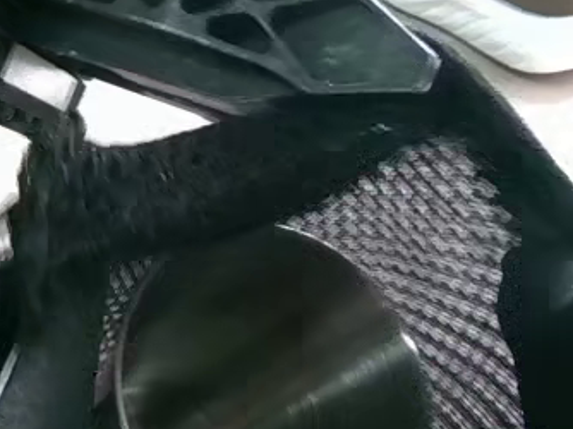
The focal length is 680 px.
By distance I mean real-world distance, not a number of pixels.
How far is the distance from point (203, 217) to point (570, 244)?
0.155ft

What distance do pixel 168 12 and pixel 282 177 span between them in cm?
2.8

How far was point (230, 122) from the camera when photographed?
8.3 cm

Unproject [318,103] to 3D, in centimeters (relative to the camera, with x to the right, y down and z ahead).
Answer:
(0.4, -1.4, 8.5)

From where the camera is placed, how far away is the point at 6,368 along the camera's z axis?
0.059 m

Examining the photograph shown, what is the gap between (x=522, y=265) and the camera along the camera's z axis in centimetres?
8.6

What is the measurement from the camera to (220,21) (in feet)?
0.286

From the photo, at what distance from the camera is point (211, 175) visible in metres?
0.080

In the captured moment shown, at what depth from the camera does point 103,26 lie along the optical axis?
0.305 ft

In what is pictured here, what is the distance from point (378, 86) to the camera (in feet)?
0.278

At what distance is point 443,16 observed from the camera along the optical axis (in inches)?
19.07

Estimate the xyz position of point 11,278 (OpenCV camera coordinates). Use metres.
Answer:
(-0.028, 0.007, 0.067)

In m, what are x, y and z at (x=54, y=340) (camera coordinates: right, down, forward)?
(-0.023, 0.013, 0.066)

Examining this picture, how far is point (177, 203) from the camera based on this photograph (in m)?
0.079
